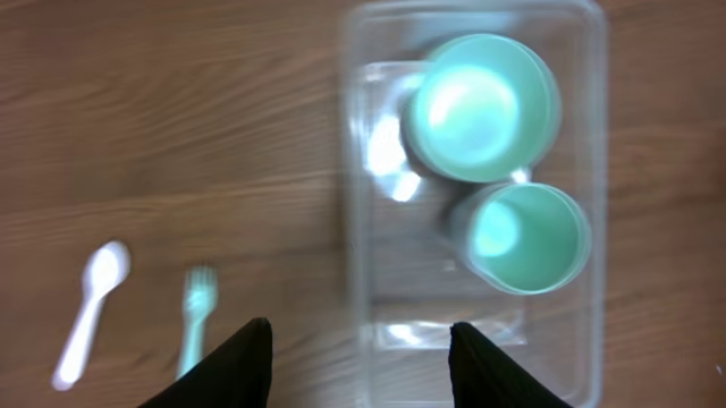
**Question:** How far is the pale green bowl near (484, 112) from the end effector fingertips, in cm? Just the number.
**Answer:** 30.0

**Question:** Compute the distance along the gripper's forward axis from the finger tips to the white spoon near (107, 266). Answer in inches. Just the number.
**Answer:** 9.2

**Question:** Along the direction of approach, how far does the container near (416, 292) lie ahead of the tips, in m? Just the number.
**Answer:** 0.228

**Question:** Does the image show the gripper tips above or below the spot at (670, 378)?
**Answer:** above

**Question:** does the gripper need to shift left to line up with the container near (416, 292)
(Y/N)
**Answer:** N

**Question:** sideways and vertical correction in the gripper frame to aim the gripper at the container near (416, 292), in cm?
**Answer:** right by 5.4 / down by 17.4

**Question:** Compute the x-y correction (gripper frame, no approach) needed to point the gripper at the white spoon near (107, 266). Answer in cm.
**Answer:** left by 26.1 / down by 14.7

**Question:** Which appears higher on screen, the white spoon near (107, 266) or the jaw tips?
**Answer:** the white spoon near (107, 266)

